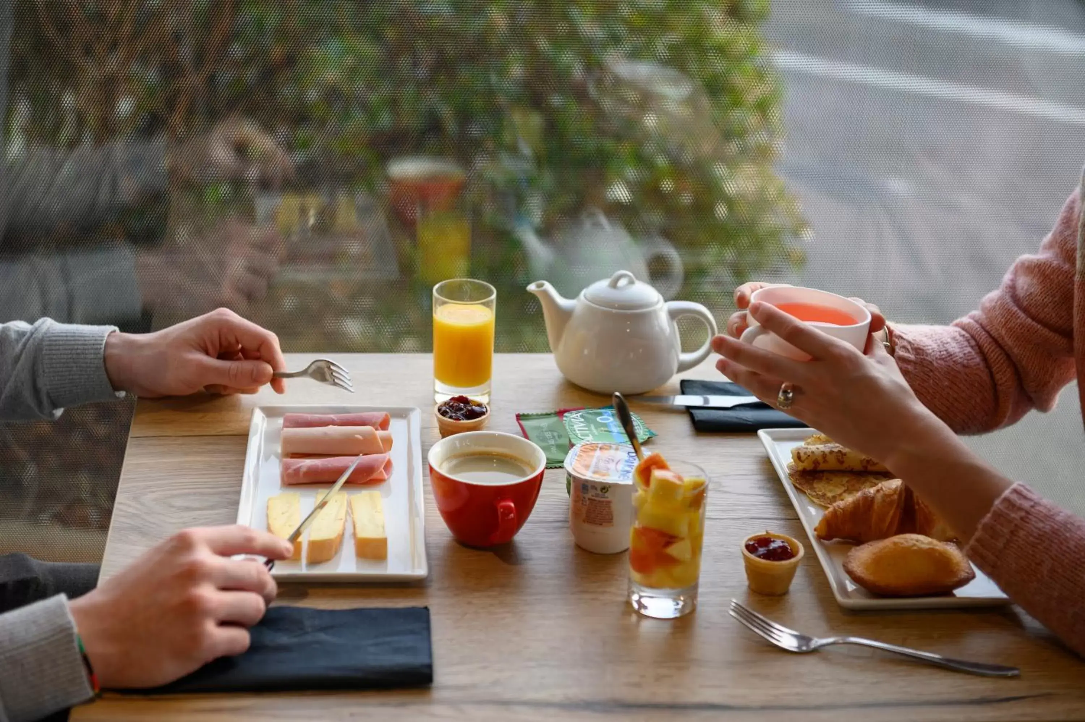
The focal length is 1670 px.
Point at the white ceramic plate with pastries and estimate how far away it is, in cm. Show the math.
Pixel: (842, 548)
Edges: (757, 436), (996, 605)
Apparent size = √((996 − 757)² + (605 − 436)²) = 293 px
Real size ≈ 20.2 cm
Distance from the camera = focal length × real size / apparent size = 1670 × 20.2 / 293 = 115.1 cm
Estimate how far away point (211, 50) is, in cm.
163.6
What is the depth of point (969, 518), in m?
1.109
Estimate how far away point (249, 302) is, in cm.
175.8
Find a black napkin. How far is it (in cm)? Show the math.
Pixel: (322, 653)
Edges: (140, 692), (429, 637)
Apparent size = √((429 − 140)² + (692 − 637)²) = 294 px
Real size ≈ 18.3 cm
Distance from the camera = focal length × real size / apparent size = 1670 × 18.3 / 294 = 103.9 cm
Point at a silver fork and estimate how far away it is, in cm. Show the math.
Pixel: (816, 643)
Edges: (731, 615), (1018, 673)
Apparent size = √((1018 − 731)² + (673 − 615)²) = 293 px
Real size ≈ 18.9 cm
Distance from the camera = focal length × real size / apparent size = 1670 × 18.9 / 293 = 107.7 cm
